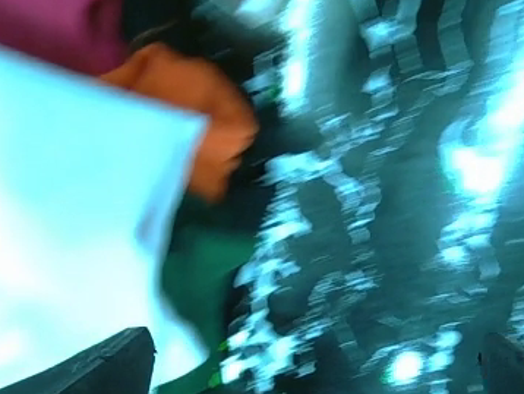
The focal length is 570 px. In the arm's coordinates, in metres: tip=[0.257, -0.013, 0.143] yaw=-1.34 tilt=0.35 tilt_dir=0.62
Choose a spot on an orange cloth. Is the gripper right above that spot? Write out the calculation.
Orange cloth: at (155, 72)
Going straight down, the gripper lands at: (361, 160)
Gap right in the picture ≈ -0.077 m
Gap up in the picture ≈ 0.045 m
Picture right, in the arm's axes = (cos(yaw), sin(yaw)) = (cos(-1.34), sin(-1.34)) = (0.229, -0.973)
Picture up, in the arm's axes = (-sin(yaw), cos(yaw)) = (0.973, 0.229)
Move = gap right × picture right + gap up × picture up = -0.077 × (0.229, -0.973) + 0.045 × (0.973, 0.229) = (0.026, 0.085) m
Goal = tip + move = (0.257, -0.013) + (0.026, 0.085) = (0.283, 0.072) m
Distance to move = √(0.026² + 0.085²) = 0.089 m
Lined up (within 0.02 m)? 0.089 ≥ 0.02, so no
